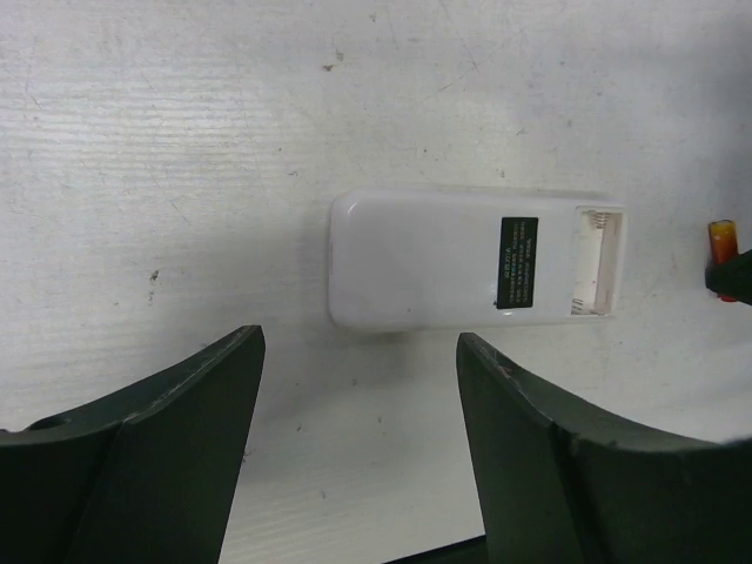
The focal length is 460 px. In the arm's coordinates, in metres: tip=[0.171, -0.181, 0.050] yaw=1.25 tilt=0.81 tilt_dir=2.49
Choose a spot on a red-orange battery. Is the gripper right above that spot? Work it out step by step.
Red-orange battery: pixel (722, 232)
Spot straight below the gripper: (337, 323)
Offset right in the picture ≈ 0.200 m
Offset up in the picture ≈ 0.036 m
Picture right, in the arm's axes = (cos(yaw), sin(yaw)) = (cos(1.25), sin(1.25)) = (0.315, 0.949)
Picture up, in the arm's axes = (-sin(yaw), cos(yaw)) = (-0.949, 0.315)
Move = offset right × picture right + offset up × picture up = 0.200 × (0.315, 0.949) + 0.036 × (-0.949, 0.315) = (0.029, 0.201) m
Goal = tip + move = (0.171, -0.181) + (0.029, 0.201) = (0.200, 0.020) m
Distance to move = √(0.029² + 0.201²) = 0.203 m
Lined up (within 0.02 m)? 0.203 ≥ 0.02, so no
